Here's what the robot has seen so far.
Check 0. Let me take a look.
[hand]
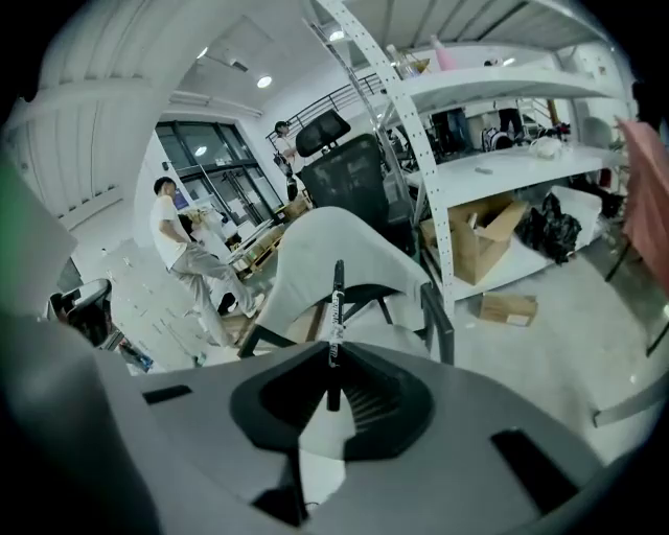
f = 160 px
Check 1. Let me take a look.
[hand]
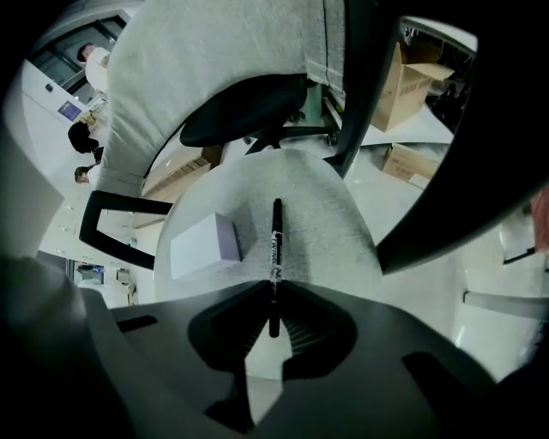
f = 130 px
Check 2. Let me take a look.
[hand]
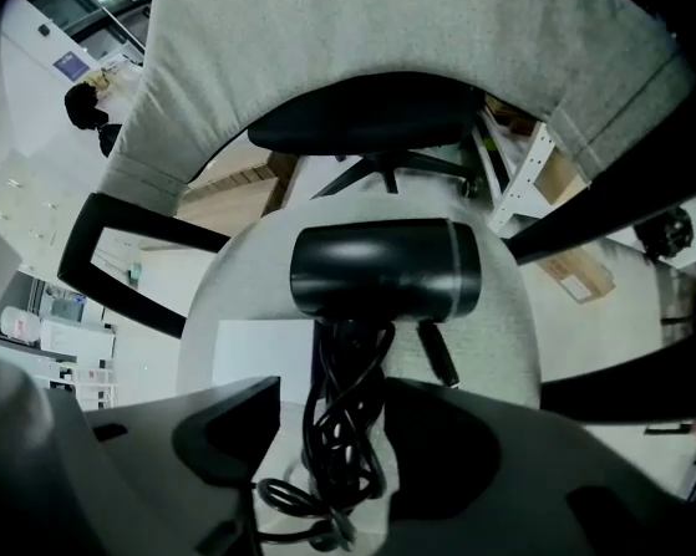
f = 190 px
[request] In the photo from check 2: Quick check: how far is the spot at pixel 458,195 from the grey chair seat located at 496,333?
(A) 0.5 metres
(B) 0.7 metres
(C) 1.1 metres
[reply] (B) 0.7 metres
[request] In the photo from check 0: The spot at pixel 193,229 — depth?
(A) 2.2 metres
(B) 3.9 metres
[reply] (A) 2.2 metres
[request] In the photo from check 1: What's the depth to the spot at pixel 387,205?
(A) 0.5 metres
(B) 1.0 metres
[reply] (A) 0.5 metres
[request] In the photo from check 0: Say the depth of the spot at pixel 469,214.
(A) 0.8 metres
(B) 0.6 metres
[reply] (B) 0.6 metres
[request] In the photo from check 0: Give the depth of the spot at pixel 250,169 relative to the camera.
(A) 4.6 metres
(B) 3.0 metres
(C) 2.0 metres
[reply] (A) 4.6 metres
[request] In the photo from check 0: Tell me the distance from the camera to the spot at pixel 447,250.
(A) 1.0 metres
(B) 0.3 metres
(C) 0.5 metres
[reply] (C) 0.5 metres
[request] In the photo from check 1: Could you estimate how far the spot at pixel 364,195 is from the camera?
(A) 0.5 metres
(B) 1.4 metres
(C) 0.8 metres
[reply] (A) 0.5 metres
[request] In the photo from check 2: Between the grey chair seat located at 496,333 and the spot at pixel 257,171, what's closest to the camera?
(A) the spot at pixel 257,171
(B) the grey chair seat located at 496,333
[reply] (B) the grey chair seat located at 496,333
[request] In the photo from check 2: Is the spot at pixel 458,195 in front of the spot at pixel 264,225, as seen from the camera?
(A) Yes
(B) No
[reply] (B) No
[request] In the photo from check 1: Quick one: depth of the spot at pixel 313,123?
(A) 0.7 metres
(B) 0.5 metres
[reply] (A) 0.7 metres
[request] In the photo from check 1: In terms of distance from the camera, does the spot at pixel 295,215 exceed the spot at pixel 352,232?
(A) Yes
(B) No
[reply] (A) Yes
